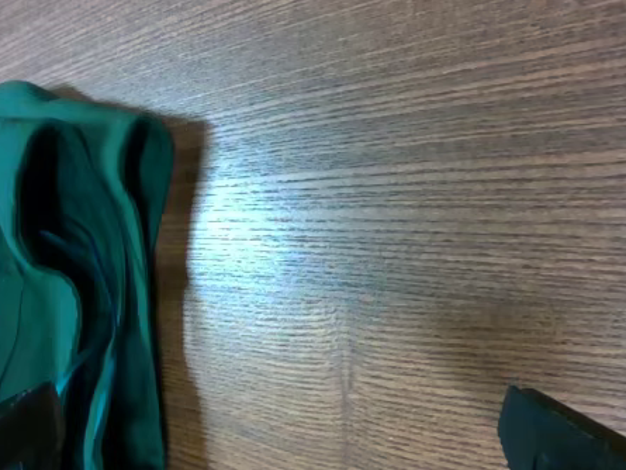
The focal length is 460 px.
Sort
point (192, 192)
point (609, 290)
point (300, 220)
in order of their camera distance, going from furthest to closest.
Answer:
1. point (192, 192)
2. point (300, 220)
3. point (609, 290)

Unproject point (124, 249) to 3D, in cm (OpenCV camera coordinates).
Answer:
(-7.6, 0.6, 18.1)

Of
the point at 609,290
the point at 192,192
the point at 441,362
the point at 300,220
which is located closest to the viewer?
the point at 609,290

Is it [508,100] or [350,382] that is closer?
[508,100]

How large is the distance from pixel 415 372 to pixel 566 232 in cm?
5.9

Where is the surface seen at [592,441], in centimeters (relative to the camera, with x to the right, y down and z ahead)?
(4.3, 3.2, 7.1)

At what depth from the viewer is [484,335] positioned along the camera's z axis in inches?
5.19

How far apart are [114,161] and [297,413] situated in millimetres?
115

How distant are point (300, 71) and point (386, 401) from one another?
0.374 feet

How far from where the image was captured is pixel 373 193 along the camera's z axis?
5.78 inches

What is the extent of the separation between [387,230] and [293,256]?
0.118 ft

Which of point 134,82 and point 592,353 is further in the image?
point 134,82

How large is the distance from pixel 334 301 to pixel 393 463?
5.5cm

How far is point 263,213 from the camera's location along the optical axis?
6.58 inches

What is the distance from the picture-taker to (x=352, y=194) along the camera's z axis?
0.493 ft

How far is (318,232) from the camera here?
0.514ft

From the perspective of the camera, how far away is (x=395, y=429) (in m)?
0.145

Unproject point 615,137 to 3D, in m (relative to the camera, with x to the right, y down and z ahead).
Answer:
(0.075, -0.024, 0.116)

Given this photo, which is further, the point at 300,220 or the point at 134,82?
the point at 134,82

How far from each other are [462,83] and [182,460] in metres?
0.180

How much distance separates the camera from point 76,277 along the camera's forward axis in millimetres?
182

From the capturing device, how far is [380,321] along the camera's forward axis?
14.7 centimetres

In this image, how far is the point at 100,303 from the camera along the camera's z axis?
181mm
